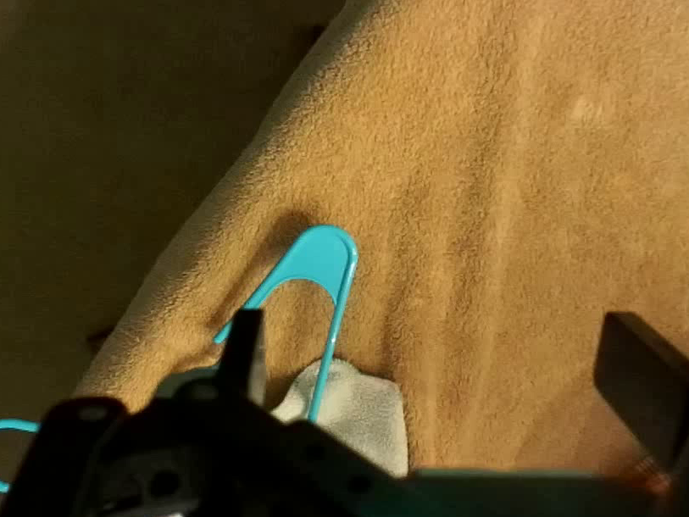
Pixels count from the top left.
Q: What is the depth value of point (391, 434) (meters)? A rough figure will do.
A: Depth: 0.46m.
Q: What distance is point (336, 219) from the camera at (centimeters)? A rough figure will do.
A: Approximately 44cm.
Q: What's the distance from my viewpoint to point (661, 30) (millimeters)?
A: Approximately 477mm.
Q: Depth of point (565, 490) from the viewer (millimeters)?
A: Close to 94mm.
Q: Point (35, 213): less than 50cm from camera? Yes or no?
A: No.
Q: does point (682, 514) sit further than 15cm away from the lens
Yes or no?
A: No.
